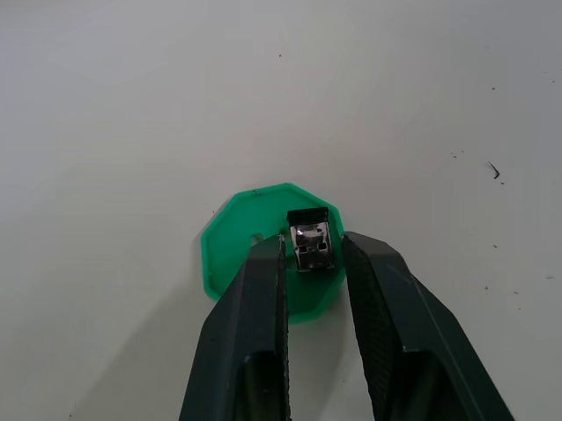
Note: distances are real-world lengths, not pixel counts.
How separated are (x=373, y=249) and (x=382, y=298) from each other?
16 mm

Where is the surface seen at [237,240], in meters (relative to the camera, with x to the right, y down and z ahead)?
(-0.014, 0.010, 0.115)

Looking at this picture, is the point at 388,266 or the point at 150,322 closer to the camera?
the point at 388,266

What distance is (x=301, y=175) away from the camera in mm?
126

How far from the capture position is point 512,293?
0.100 meters

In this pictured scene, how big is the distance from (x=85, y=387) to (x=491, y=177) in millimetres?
148

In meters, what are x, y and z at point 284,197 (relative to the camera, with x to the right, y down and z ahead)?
(0.001, -0.004, 0.120)

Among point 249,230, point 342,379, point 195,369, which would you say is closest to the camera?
point 195,369

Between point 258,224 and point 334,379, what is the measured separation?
0.052 metres

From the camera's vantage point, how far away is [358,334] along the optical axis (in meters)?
0.080

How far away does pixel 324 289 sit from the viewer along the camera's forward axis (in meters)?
0.103

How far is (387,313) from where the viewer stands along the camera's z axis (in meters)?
0.064

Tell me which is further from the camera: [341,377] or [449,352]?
[341,377]

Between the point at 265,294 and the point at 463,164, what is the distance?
0.308 feet

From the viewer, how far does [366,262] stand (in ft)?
0.254

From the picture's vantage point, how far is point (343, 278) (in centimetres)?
10.4

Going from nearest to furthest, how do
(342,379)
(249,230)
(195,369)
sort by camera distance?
(195,369) < (342,379) < (249,230)

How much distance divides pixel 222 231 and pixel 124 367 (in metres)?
0.051

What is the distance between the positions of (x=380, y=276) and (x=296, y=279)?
39 mm

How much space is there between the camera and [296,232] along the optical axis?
10.6cm

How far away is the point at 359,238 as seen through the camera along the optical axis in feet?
0.301

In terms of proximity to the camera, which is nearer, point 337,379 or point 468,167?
point 337,379

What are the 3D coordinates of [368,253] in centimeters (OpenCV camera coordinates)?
(2.0, 1.0, 7.8)
